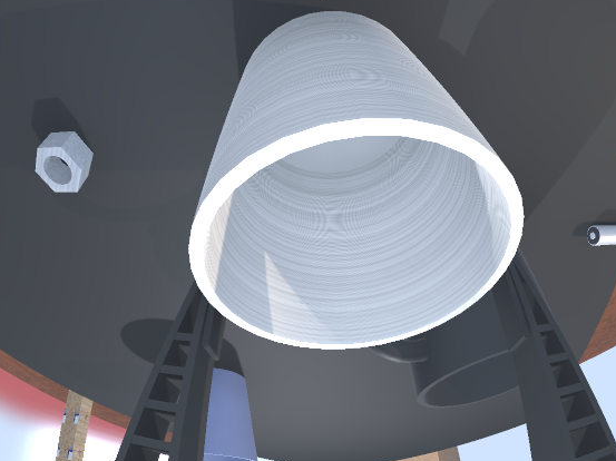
Q1. Robot, is the battery under 400 mm from your finger tips?
A1. Yes

Q2. How far forward along the tool axis does the mug near (x=349, y=202) sit relative to the gripper's fingertips? A rough figure will do.
A2. The mug near (x=349, y=202): 39 mm.

Q3. The gripper must shift which way to line up with pixel (x=449, y=202), left or right?
A3. Looks like right.

Q4. Are my fingertips within 100 mm of the cup near (x=228, y=422)?
A4. No

Q5. distance gripper fingertips→the nut? A rough figure will do.
A5. The nut is 153 mm away.

Q6. side-to-side offset of the mug near (x=349, y=202) from fingertips
A rough figure will do.
A6. Around 3 mm left.

